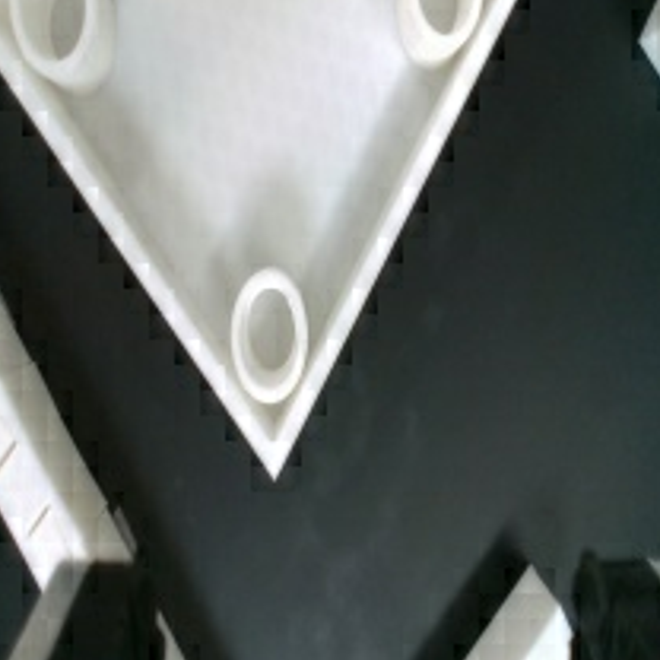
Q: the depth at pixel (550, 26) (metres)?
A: 0.247m
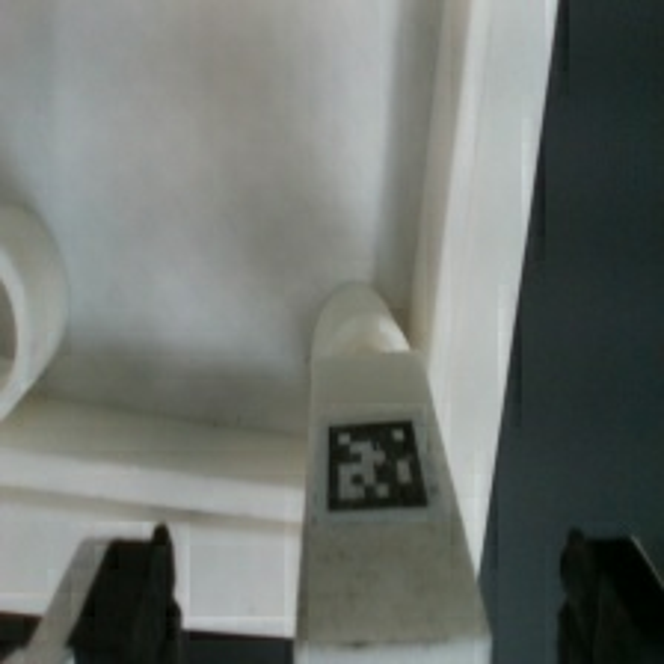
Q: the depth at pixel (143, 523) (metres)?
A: 0.145m
